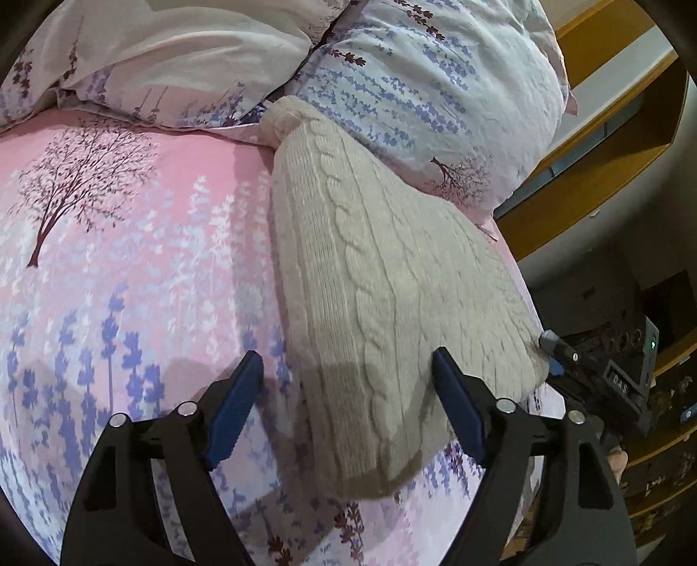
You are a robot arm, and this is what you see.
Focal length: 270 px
(1) What is the depth value of pixel (339, 224)?
A) 12.1 cm
B) 6.6 cm
Solution: A
(2) Give me the depth of pixel (376, 243).
A) 12.4 cm
B) 8.0 cm
Solution: A
(3) Pixel (487, 190) is how far from the camera?
A) 31.9 cm
B) 133.0 cm
C) 65.2 cm
Solution: A
